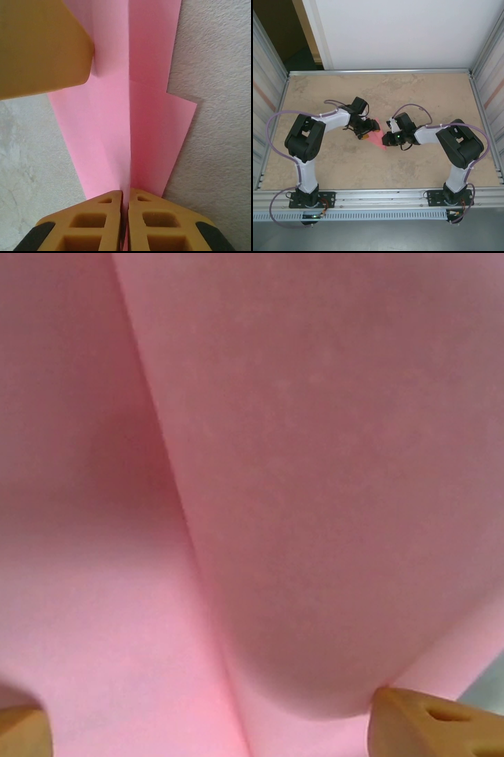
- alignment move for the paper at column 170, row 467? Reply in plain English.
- Slide 4 millimeters left and 46 millimeters up.
